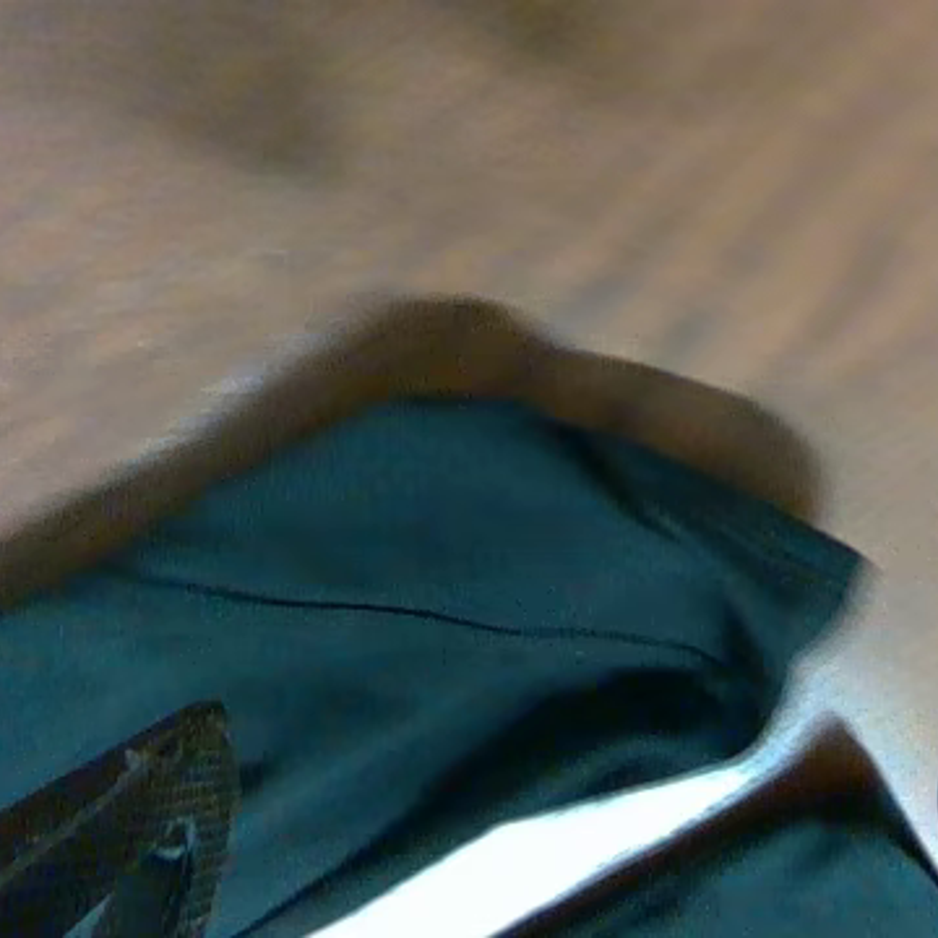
Please say distance from gripper finger tip until the black cloth located at (488, 616). (in metres) around 0.107m
